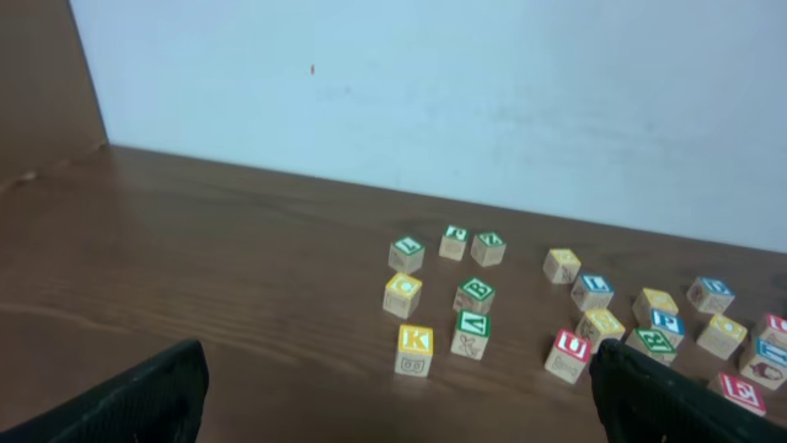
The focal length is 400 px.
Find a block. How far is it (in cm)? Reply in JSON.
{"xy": [416, 336], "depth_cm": 35.4}
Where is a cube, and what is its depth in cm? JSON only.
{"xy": [569, 355], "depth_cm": 35.7}
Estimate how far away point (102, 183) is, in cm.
55.6
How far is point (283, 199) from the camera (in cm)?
58.0
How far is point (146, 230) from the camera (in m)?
0.480
